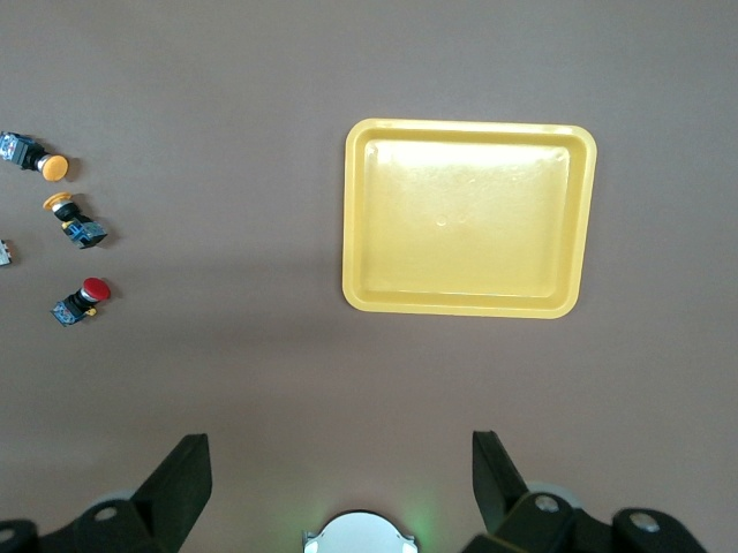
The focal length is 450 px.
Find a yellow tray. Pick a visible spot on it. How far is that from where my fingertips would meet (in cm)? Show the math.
Where the fingertips would meet: at (342, 440), depth: about 16.4 cm
Yellow tray: at (467, 213), depth: about 62.9 cm
Ahead = object depth - fingertip depth = 62.9 - 16.4 = 46.5 cm
Right of the fingertips: about 14.6 cm
Down from the fingertips: about -15.1 cm
Straight-line distance = sqrt(ahead^2 + right^2 + down^2) = sqrt(46.5^2 + 14.6^2 + (-15.1)^2) = 51.0 cm
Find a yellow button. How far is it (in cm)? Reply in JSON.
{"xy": [54, 167], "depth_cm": 60.7}
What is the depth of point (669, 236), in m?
0.625
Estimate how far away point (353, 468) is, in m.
0.717
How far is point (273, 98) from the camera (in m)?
0.606
